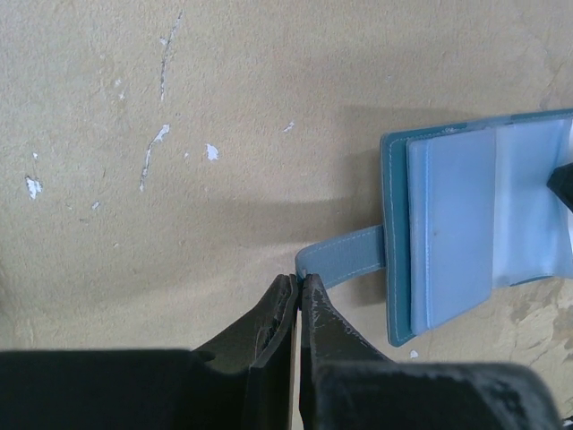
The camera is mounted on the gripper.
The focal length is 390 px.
measured depth of the point at (393,51): 18 cm
distance from camera to the point at (323,31): 17 cm
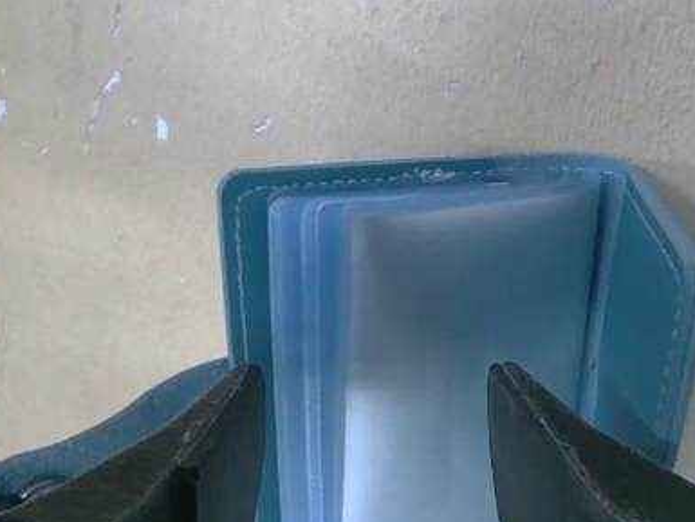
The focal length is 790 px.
measured depth of the point at (96,398): 29 cm
distance from camera to the point at (289,35): 20 cm
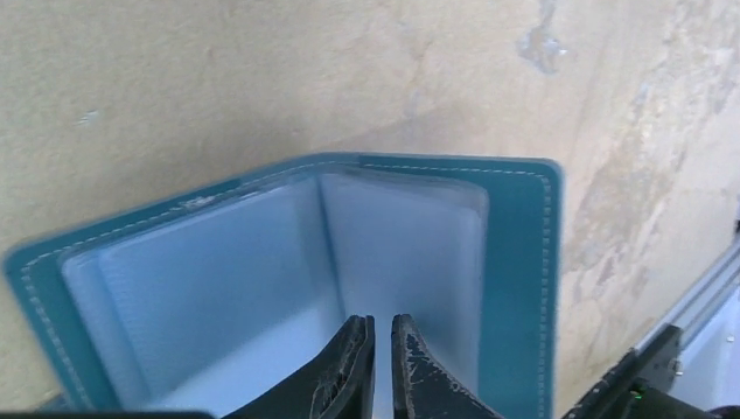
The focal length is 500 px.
measured depth of the point at (5,234): 12 cm
distance from camera to the point at (406,39): 18 cm
